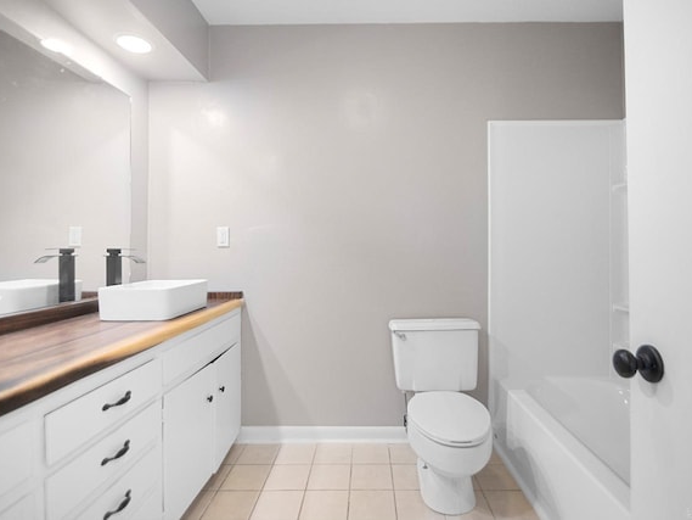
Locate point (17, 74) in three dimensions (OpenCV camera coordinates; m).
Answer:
(-1.22, -0.69, 1.40)

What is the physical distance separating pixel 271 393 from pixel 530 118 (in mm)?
2213

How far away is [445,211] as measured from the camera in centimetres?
212

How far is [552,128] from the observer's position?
2.10 meters

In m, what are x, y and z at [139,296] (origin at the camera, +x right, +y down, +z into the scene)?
(-0.84, 0.15, 1.52)

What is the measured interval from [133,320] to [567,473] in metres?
1.78

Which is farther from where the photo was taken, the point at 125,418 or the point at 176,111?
the point at 176,111

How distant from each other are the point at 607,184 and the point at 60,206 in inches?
110

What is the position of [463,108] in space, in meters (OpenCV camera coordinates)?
(0.69, -0.88, 2.11)

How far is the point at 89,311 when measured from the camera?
171cm

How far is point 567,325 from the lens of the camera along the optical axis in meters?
2.10

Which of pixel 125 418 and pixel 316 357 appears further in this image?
pixel 316 357

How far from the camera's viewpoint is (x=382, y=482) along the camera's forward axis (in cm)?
178

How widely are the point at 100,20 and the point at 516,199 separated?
2228mm

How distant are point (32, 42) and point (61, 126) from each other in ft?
1.01

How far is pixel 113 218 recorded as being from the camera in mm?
1932

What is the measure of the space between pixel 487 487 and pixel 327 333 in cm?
111

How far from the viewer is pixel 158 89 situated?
2.20m

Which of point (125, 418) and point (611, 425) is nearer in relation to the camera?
point (125, 418)

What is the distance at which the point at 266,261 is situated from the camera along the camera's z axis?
2.17 metres

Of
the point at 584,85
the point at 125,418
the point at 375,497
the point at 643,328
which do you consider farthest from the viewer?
the point at 584,85

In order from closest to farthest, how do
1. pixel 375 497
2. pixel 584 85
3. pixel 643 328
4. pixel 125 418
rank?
pixel 643 328
pixel 125 418
pixel 375 497
pixel 584 85

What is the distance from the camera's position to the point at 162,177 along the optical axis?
2.20 metres
